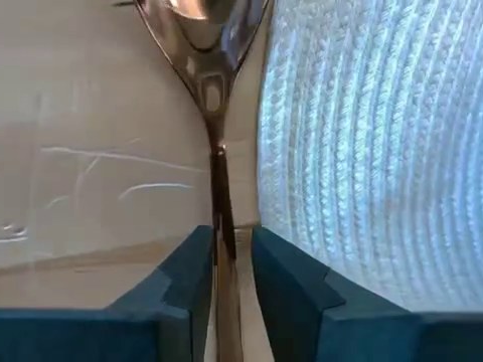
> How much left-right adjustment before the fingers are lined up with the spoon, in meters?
From here, 0.009 m left.
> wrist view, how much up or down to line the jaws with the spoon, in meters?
Looks like 0.064 m up.
